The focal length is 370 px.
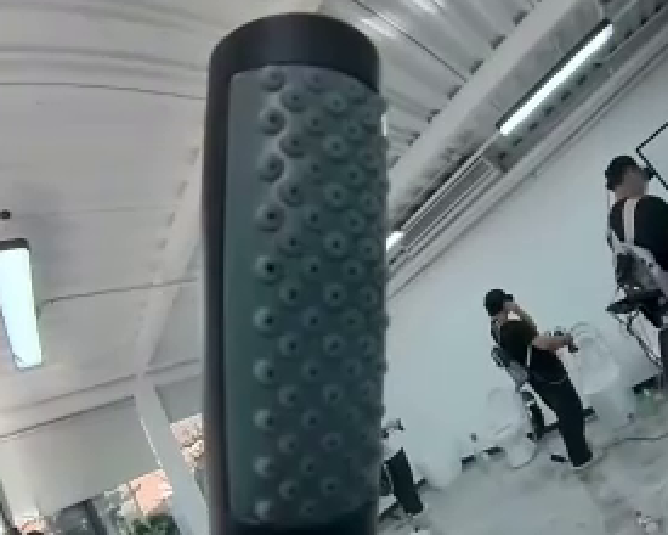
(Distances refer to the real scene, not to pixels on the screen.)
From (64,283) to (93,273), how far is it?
0.654 feet

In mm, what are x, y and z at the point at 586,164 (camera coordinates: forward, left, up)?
(3297, -2404, 1082)

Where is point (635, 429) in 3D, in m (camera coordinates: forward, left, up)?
(2.372, -2.491, -1.148)

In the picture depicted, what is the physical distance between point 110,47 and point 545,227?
3.789m

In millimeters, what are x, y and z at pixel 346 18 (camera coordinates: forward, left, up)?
(1759, -77, 1241)

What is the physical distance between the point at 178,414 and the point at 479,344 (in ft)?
11.221

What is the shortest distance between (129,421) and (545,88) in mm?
4480

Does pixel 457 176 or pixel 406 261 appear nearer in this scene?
pixel 457 176

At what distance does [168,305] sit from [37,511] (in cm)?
217.2

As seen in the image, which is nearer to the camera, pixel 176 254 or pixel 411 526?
pixel 176 254

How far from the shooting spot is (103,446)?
2.738 meters

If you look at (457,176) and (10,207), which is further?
(457,176)

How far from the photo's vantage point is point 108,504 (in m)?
2.454

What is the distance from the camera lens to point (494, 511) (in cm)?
247.8

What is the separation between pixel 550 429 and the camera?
138.06 inches

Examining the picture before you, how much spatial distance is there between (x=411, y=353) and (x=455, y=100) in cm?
306.2

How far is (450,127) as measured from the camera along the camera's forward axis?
2.746m

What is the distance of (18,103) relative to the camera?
116.7 centimetres

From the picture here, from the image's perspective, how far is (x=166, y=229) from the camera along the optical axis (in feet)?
7.433

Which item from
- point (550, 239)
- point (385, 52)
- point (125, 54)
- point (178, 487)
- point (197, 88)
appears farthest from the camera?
point (550, 239)

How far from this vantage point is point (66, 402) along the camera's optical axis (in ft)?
8.921

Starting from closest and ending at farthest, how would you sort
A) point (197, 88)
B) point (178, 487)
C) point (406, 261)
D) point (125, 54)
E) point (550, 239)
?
point (125, 54) < point (197, 88) < point (178, 487) < point (550, 239) < point (406, 261)

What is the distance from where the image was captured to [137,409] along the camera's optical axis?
314.2 cm
